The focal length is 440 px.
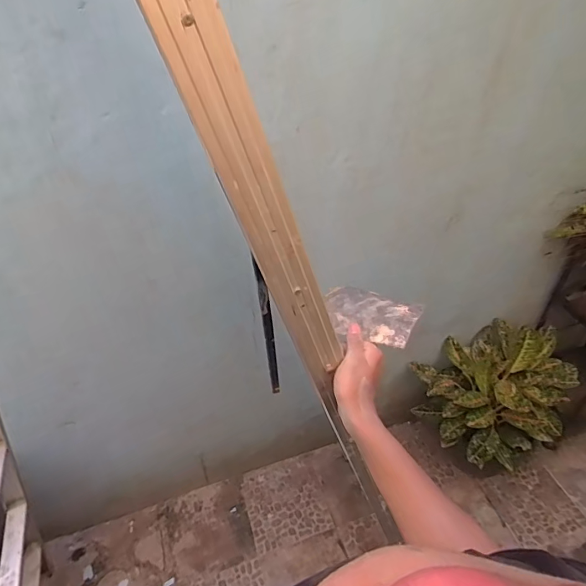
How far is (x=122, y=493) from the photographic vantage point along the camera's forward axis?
162.5 cm

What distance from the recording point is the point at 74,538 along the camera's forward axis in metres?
1.674

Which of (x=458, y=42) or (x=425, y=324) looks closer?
(x=458, y=42)

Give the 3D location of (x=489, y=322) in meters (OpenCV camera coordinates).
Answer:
(0.736, 0.109, 1.634)

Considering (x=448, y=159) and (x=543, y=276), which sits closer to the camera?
(x=448, y=159)

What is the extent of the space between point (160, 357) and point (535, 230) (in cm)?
120.8

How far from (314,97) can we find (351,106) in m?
0.091

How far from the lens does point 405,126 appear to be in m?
1.002

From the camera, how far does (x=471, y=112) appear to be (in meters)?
1.024

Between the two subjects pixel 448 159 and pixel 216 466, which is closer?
pixel 448 159

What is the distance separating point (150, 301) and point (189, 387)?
357 mm

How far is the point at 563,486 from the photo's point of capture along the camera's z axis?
177.3cm

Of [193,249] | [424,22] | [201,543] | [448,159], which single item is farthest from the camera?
[201,543]

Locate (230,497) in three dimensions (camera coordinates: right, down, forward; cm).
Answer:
(-25.4, 82.3, 175.8)

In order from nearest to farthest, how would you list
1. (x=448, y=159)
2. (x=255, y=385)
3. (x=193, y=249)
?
(x=193, y=249)
(x=448, y=159)
(x=255, y=385)

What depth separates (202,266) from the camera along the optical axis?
105.7cm

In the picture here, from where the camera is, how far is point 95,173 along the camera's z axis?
83.1cm

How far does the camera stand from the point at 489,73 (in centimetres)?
96.6

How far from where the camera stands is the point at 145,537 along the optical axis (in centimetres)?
164.5

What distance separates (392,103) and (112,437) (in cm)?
126.1

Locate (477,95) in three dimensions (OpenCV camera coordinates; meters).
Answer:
(0.421, -0.452, 0.997)

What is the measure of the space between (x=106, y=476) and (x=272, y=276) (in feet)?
4.609

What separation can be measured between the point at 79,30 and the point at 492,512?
6.539ft
